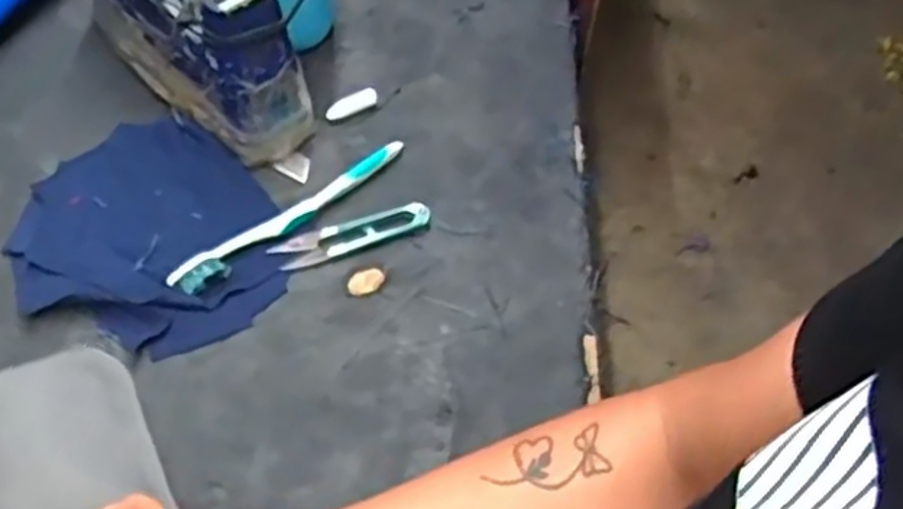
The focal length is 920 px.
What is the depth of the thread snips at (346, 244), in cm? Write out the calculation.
Edge pixels: (280, 266), (429, 219)
Actual size across the line of sight ≈ 10.0 cm
Size in pixels = √((429 − 280)² + (266 − 219)²) = 156 px
Distance = focal length × actual size ÷ size in pixels = 920 × 10.0 ÷ 156 = 59.0 cm
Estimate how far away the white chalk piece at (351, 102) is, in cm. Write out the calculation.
Edge pixels: (325, 116), (377, 94)
Actual size across the line of sight ≈ 4.0 cm
Size in pixels = √((377 − 325)² + (116 − 94)²) = 56 px
Distance = focal length × actual size ÷ size in pixels = 920 × 4.0 ÷ 56 = 65.7 cm
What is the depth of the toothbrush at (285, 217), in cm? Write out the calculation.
Edge pixels: (166, 284), (403, 147)
Actual size across the line of sight ≈ 17.4 cm
Size in pixels = √((403 − 166)² + (284 − 147)²) = 274 px
Distance = focal length × actual size ÷ size in pixels = 920 × 17.4 ÷ 274 = 58.4 cm
